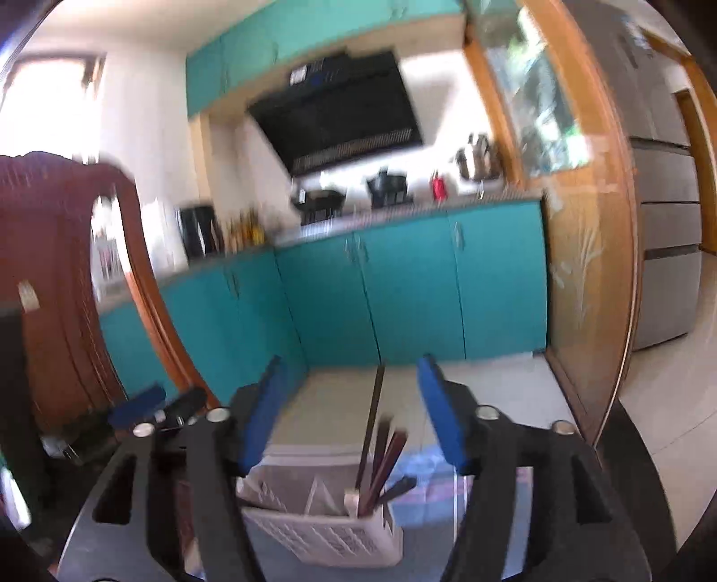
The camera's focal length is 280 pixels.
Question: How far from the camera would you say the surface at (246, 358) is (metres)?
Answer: Around 1.067 metres.

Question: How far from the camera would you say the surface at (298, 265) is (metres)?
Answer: Around 1.330 metres.

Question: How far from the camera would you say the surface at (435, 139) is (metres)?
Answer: Around 1.423 metres.

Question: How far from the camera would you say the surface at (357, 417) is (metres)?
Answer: Around 1.101 metres.

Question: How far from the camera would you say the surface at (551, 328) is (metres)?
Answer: Around 1.054 metres.

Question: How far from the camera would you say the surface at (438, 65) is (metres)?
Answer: Around 1.257 metres.

